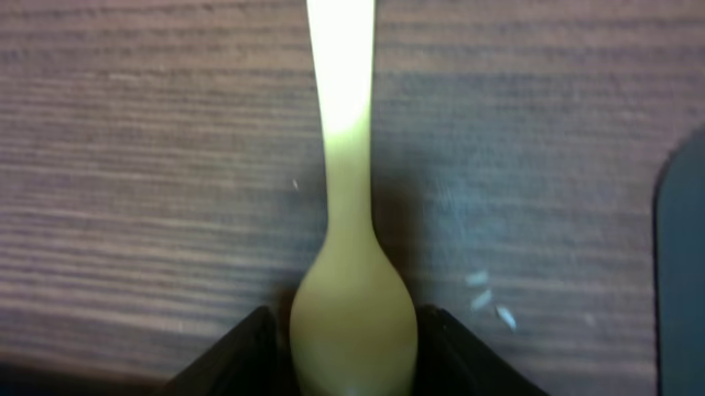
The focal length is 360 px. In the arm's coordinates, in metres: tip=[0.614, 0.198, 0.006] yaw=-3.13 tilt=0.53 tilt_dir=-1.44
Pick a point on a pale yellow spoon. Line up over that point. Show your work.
Pale yellow spoon: pixel (353, 319)
Where the gripper would land: (348, 327)
Gap right in the picture ≈ 0.001 m
Gap up in the picture ≈ 0.004 m
Picture right, in the arm's axes = (cos(yaw), sin(yaw)) = (cos(-3.13), sin(-3.13)) = (-1.000, -0.012)
Picture up, in the arm's axes = (-sin(yaw), cos(yaw)) = (0.012, -1.000)
Move = gap right × picture right + gap up × picture up = 0.001 × (-1.000, -0.012) + 0.004 × (0.012, -1.000) = (-0.001, -0.004) m
Target = tip + move = (0.614, 0.198) + (-0.001, -0.004) = (0.613, 0.194) m
Distance to move = √((-0.001)² + (-0.004)²) = 0.004 m
Lined up before moving (within 0.02 m)? 0.004 < 0.02, so yes
